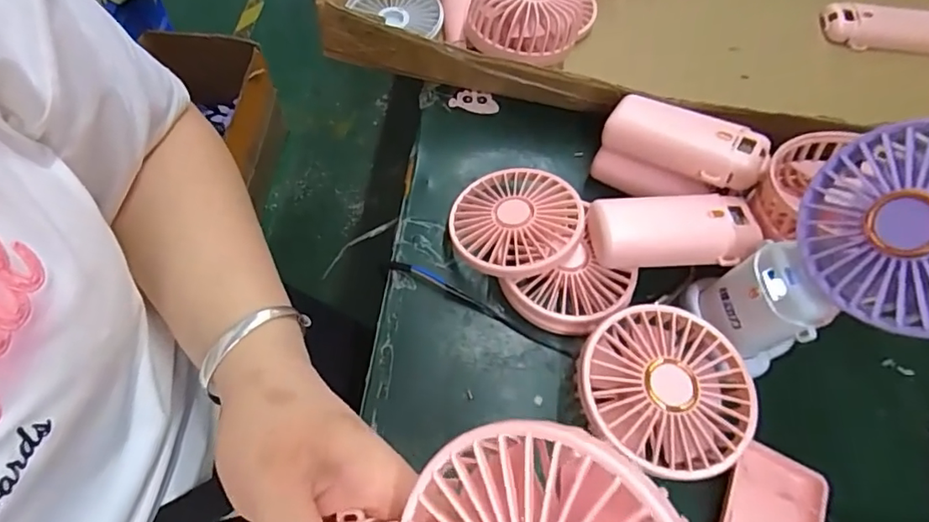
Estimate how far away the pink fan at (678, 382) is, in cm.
30.4
